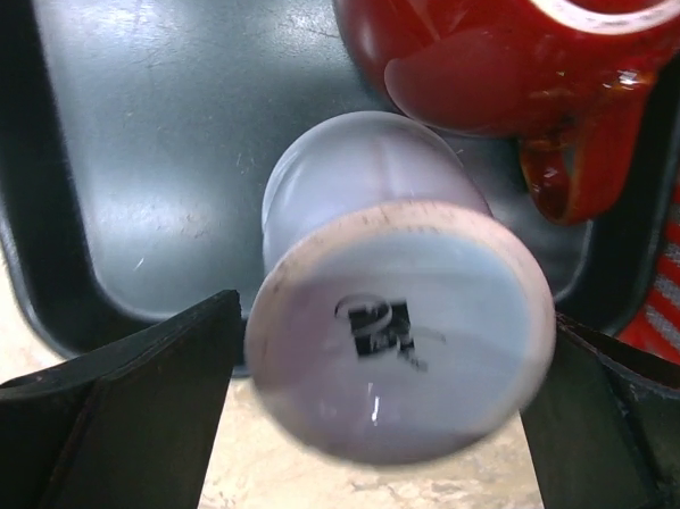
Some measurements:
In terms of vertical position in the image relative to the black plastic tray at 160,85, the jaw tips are further down.
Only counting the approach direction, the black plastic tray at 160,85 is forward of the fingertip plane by 2.6 in.
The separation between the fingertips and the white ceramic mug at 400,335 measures 2.2 in.
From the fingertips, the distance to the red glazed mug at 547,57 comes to 3.5 in.
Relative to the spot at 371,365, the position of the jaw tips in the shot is higher.
